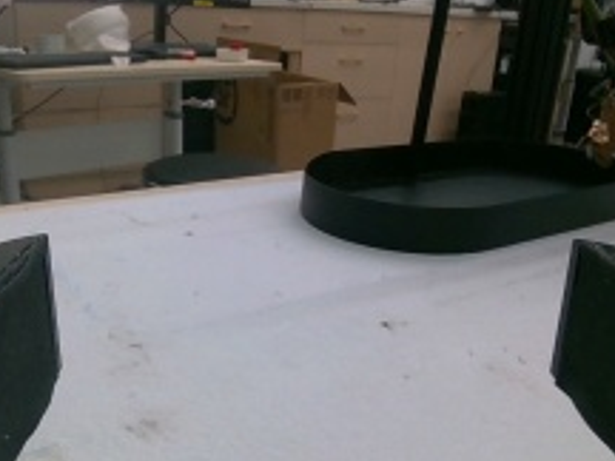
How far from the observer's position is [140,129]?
218.5cm

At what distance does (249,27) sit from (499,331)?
2.328 m

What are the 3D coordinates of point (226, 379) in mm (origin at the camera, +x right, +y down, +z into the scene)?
(-33, 60, 246)

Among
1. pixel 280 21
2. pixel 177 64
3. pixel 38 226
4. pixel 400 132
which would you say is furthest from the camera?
pixel 400 132

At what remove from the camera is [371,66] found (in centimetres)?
291.0

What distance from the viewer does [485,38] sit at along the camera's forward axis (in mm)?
3106

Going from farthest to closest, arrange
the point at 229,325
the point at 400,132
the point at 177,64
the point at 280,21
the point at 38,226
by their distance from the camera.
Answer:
the point at 400,132
the point at 280,21
the point at 177,64
the point at 38,226
the point at 229,325

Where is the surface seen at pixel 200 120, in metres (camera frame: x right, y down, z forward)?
(-0.438, -0.445, 2.489)

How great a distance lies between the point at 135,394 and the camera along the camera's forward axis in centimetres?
22.8

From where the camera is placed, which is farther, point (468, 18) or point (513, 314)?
point (468, 18)

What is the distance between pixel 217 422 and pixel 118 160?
206.5cm

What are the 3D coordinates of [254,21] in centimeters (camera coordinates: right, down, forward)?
(-21.6, -83.5, 246.9)

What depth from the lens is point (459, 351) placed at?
29.4cm

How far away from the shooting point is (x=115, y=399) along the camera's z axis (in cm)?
22.2

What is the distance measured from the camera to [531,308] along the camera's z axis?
1.153 feet

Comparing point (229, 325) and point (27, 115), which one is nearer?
point (229, 325)

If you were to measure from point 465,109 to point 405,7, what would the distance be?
581 millimetres

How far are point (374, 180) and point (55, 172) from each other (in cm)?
173.5

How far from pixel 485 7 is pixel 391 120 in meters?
0.687

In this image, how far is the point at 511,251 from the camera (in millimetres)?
432

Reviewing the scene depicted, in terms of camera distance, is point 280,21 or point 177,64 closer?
point 177,64

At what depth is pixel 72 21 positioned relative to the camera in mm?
1827

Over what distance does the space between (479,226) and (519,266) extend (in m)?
0.038
